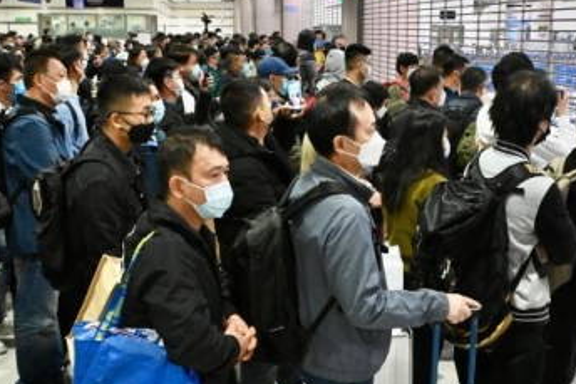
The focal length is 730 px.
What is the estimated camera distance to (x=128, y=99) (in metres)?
3.19

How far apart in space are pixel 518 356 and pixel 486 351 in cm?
12

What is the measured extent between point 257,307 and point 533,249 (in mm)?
985

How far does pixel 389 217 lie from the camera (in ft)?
10.6

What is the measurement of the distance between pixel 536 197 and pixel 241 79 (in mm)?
1725

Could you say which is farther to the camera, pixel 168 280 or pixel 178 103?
pixel 178 103

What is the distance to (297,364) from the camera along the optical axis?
2278 millimetres

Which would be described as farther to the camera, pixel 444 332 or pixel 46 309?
pixel 46 309

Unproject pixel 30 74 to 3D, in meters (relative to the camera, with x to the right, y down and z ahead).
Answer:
(-1.29, -0.59, 3.83)

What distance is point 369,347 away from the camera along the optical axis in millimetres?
2249

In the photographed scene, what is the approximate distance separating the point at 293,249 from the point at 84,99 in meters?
5.45

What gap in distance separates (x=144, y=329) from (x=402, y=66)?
462cm

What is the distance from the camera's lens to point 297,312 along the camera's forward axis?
224 centimetres

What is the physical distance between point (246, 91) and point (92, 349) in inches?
67.9

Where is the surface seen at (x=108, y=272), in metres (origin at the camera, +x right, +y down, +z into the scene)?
(-0.53, 0.24, 2.20)

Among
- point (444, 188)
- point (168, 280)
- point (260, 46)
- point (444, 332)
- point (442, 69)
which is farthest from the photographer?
point (260, 46)

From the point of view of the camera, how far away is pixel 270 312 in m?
2.21

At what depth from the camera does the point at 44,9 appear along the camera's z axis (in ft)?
110

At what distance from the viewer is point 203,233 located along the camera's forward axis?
2.30m

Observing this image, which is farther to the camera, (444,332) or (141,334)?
(444,332)

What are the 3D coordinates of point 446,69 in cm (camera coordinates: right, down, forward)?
(116, -90, 527)

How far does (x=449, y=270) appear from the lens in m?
2.40

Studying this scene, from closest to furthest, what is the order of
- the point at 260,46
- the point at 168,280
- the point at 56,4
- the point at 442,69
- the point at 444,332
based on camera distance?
the point at 168,280 → the point at 444,332 → the point at 442,69 → the point at 260,46 → the point at 56,4
